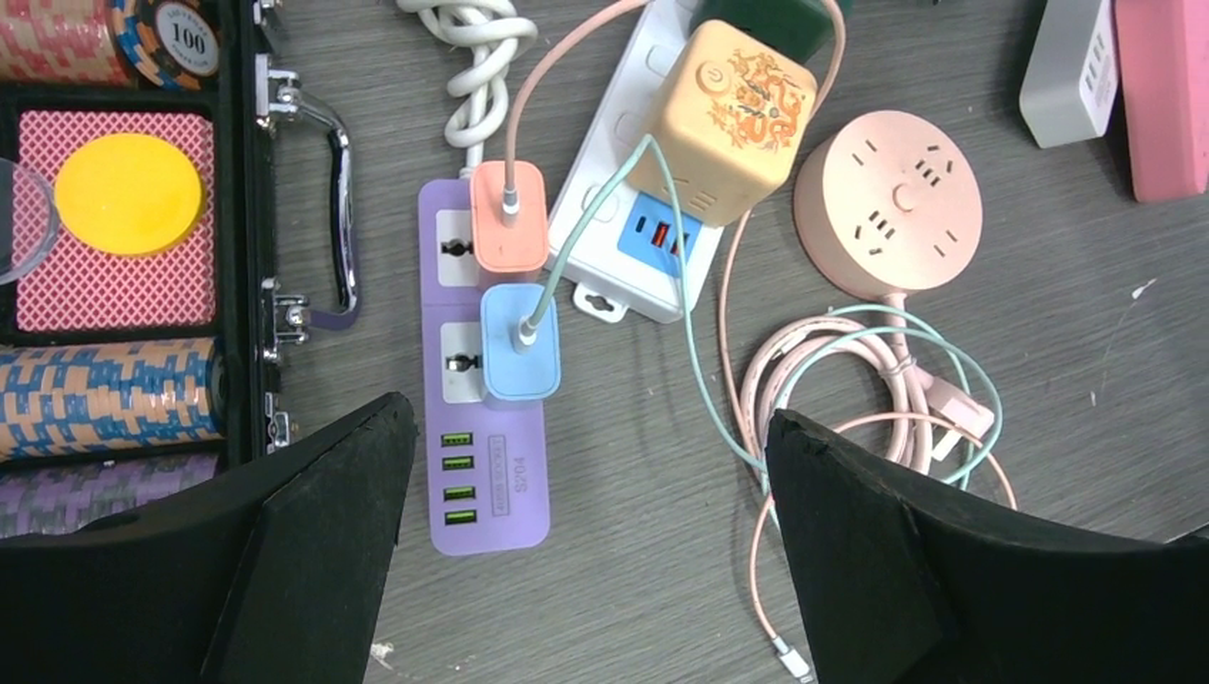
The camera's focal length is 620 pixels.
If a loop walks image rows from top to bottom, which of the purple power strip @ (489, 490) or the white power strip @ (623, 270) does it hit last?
The purple power strip.
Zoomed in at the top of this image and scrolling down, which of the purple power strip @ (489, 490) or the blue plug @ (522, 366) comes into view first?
The blue plug.
